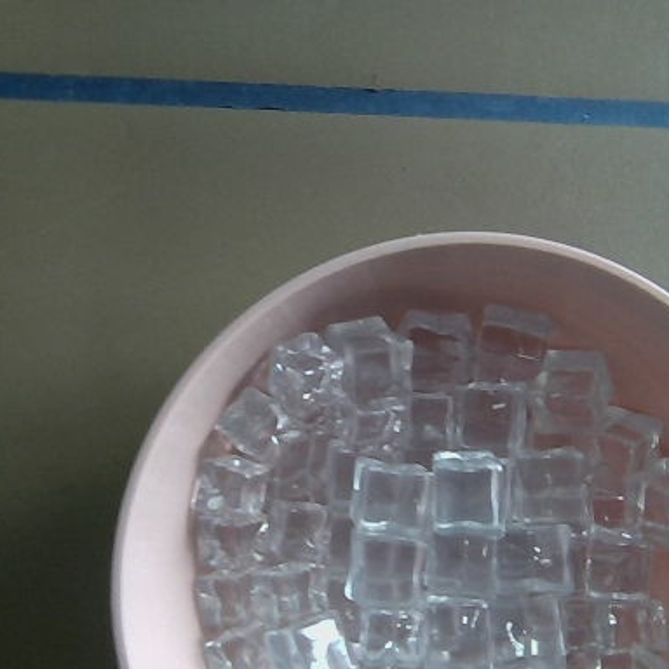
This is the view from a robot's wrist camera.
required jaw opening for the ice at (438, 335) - 2 centimetres
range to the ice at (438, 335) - 28 centimetres
